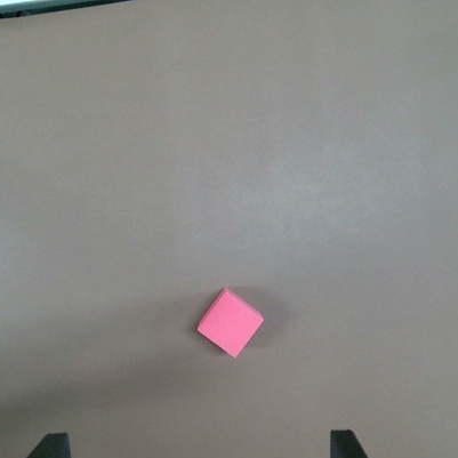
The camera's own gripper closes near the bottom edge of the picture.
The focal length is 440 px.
The left-right offset of the pink block with respect to the end effector is 0.5 in right.
Along the gripper's pointing direction, the pink block lies ahead of the fingertips by 14.8 in.
